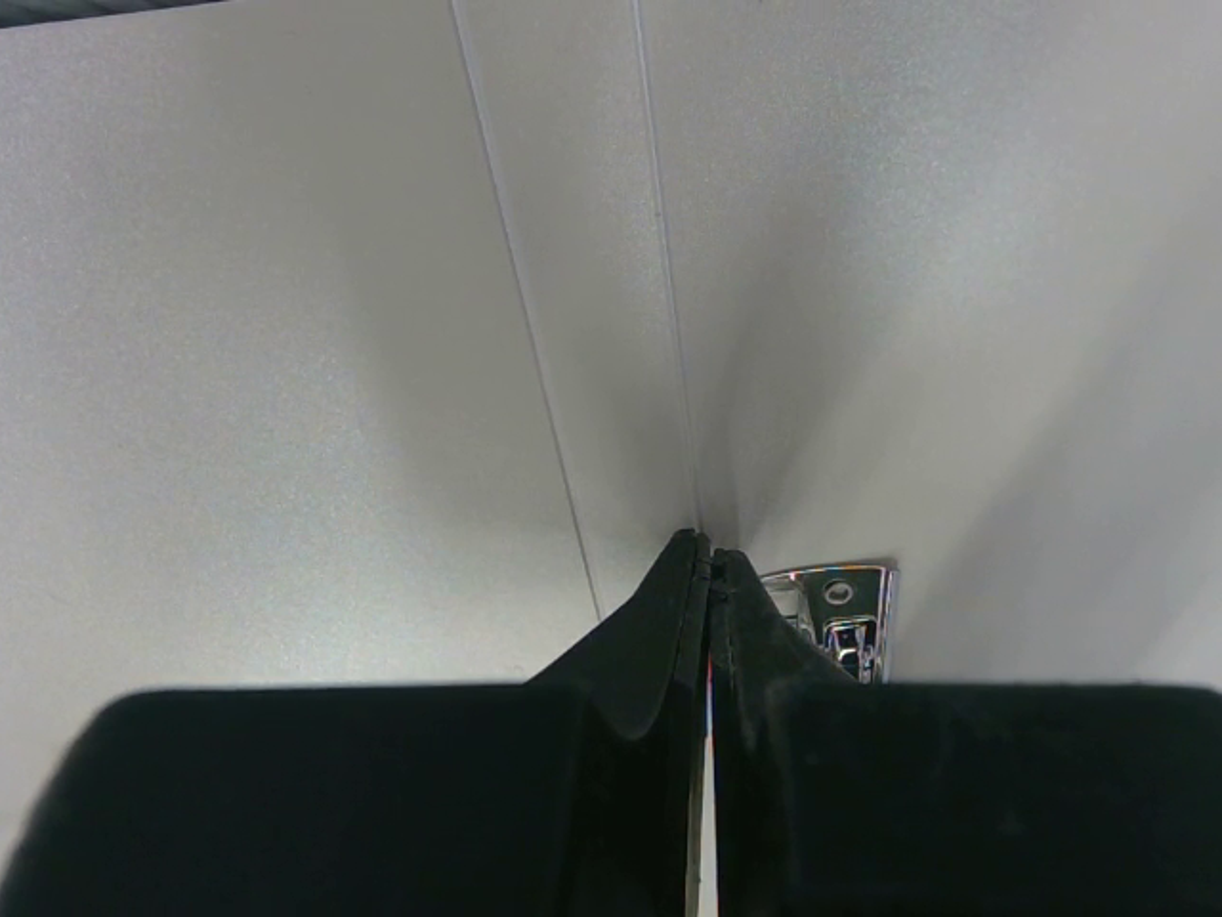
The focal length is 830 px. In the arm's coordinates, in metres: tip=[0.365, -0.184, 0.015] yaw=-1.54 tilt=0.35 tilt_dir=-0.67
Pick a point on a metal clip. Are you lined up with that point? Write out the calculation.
Metal clip: pixel (833, 600)
Where the gripper would land: (702, 551)
Offset right in the picture ~ 0.027 m
Offset up in the picture ~ -0.016 m
Picture right, in the arm's axes = (cos(yaw), sin(yaw)) = (cos(-1.54), sin(-1.54)) = (0.031, -1.000)
Picture up, in the arm's axes = (-sin(yaw), cos(yaw)) = (1.000, 0.031)
Move = offset right * picture right + offset up * picture up = 0.027 * (0.031, -1.000) + (-0.016) * (1.000, 0.031) = (-0.015, -0.027) m
Goal = tip + move = (0.365, -0.184) + (-0.015, -0.027) = (0.350, -0.211) m
Length of the move = sqrt((-0.015)**2 + (-0.027)**2) = 0.031 m
Lined up (within 0.02 m)? 0.031 >= 0.02, so no
